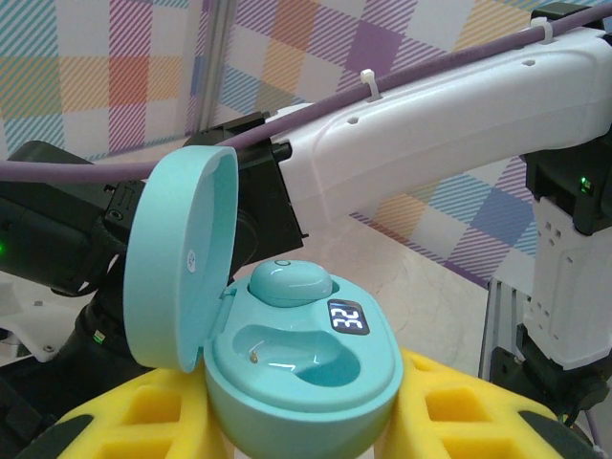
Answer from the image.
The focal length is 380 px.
Taking depth into account, the small lit display at pixel (348,316) and the spot at pixel (580,188) are 23.2 cm apart.
The vector from the spot at pixel (485,224) to the spot at pixel (168,295) has a length of 75.4 cm.
Of the small lit display at pixel (348,316) and the spot at pixel (131,275), the camera is closer to the spot at pixel (131,275).
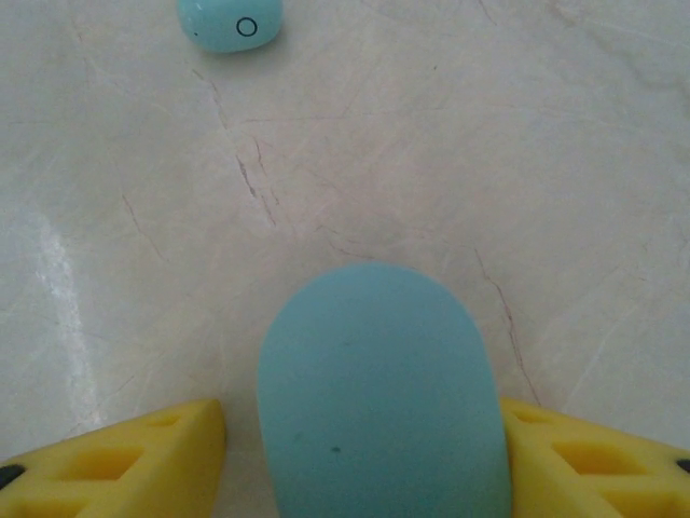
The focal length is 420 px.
Taking depth into account, the spot at pixel (63,206) and the blue case at pixel (377,357) are 7.8 cm apart.
The vector from the spot at pixel (521,210) to the spot at pixel (340,99) has a length of 4.8 cm.
Of the blue case at pixel (377,357) and the spot at pixel (78,288), the camera is closer to the blue case at pixel (377,357).
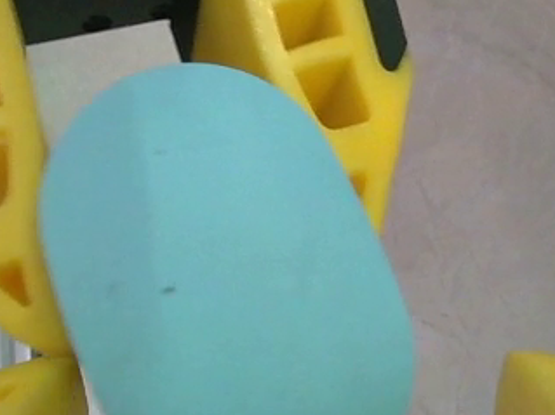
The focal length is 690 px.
Taking depth into account, the spot at pixel (498,353) and the case at pixel (227,299) are 32.7 cm apart.
The vector from the spot at pixel (197,252) to the spot at pixel (6,191) has a length of 3.3 cm.
Of the case at pixel (227,299) and the spot at pixel (498,353), the camera is closer to the case at pixel (227,299).
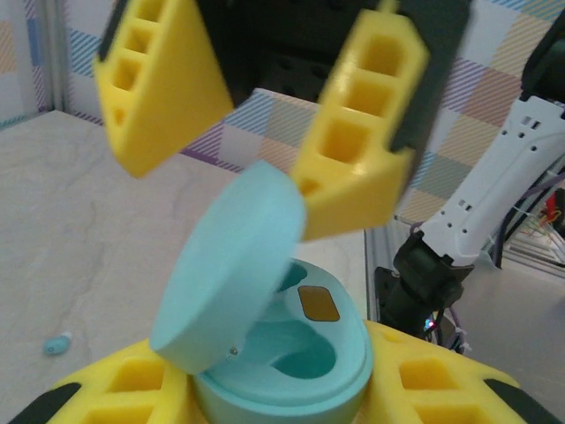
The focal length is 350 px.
Taking depth into account, the open blue case at pixel (296,367) and the spot at pixel (367,203) are 4.3 cm apart.
The vector from the spot at pixel (375,107) to the spot at pixel (496,18) has a length of 65.7 cm.
Of the spot at pixel (367,203) and the spot at pixel (210,94), the camera is closer to the spot at pixel (367,203).
